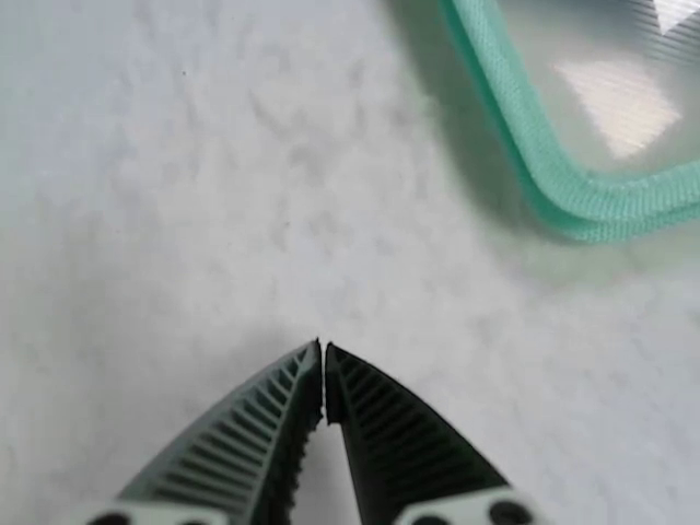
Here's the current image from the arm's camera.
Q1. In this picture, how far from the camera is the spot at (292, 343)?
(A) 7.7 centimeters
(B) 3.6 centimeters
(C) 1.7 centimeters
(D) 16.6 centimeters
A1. (D)

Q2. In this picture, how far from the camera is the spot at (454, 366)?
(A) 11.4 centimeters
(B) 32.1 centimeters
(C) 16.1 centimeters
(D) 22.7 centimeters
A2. (C)

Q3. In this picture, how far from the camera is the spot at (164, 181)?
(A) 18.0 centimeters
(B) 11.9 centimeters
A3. (A)

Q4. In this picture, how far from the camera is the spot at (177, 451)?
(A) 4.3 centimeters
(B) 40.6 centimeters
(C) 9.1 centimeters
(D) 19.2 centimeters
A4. (C)

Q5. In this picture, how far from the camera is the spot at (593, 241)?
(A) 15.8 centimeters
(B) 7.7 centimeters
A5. (A)

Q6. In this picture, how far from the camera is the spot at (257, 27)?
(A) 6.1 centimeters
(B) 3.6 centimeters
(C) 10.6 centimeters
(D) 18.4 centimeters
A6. (D)

